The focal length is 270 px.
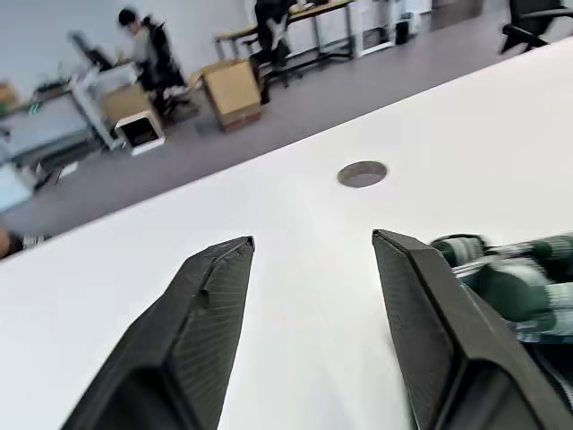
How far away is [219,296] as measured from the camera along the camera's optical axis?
7.1 cm

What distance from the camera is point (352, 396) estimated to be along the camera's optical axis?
0.519 feet

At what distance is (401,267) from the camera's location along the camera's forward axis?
0.243ft

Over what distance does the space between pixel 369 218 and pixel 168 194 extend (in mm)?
302

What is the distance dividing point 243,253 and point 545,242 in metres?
0.17

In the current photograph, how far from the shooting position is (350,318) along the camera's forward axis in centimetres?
19.4

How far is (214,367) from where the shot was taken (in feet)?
0.22

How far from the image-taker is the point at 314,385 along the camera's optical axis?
0.17 meters

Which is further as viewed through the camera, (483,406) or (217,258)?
(217,258)

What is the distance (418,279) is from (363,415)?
125 mm

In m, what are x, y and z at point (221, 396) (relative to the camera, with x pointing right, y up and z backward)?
(-0.020, -0.044, -0.071)

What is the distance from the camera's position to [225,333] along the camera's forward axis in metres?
0.07

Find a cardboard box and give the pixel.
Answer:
[231, 90]

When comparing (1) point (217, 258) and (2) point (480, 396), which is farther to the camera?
(1) point (217, 258)

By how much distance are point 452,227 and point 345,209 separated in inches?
4.02

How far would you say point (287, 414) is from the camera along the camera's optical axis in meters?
0.16

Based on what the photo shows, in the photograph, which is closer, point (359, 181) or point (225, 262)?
point (225, 262)

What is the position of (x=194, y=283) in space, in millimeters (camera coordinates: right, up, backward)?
(-25, -13, -65)
